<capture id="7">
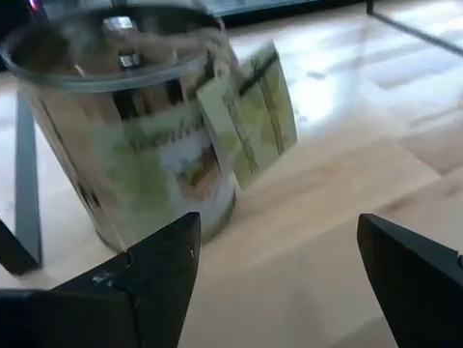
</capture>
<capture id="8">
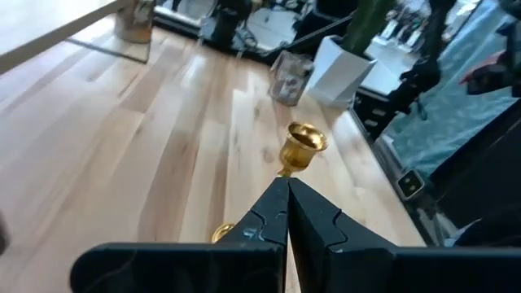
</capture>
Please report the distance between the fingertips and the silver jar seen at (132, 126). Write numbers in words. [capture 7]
Six centimetres.

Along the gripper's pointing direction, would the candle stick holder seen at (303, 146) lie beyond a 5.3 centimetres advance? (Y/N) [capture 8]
Y.

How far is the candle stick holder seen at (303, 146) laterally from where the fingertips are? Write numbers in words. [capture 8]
Two centimetres right.

